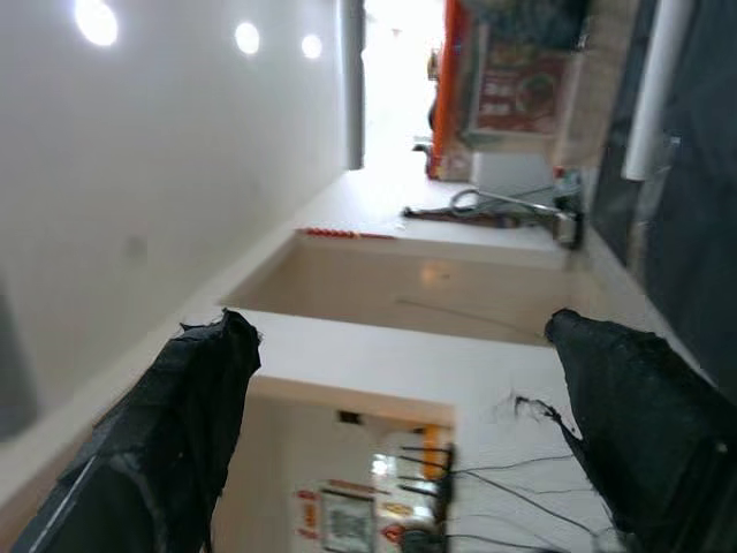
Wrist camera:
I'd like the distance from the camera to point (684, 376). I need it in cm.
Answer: Estimated at 7 centimetres.
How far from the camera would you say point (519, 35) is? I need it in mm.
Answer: Its depth is about 1025 millimetres.
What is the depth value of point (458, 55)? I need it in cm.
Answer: Roughly 107 centimetres.
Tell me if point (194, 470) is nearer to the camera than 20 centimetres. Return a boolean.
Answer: true
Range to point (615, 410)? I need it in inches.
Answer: It's 3 inches away.
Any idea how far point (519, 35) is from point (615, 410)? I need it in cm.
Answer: They're about 113 centimetres apart.
